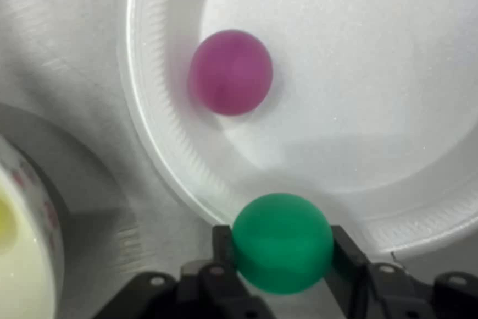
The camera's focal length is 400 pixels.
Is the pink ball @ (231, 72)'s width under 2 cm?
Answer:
No
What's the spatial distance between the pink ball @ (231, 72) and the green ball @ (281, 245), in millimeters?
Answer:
88 mm
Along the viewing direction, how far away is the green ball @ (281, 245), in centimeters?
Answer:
14.7 cm
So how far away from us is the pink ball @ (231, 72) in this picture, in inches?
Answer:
7.4 in
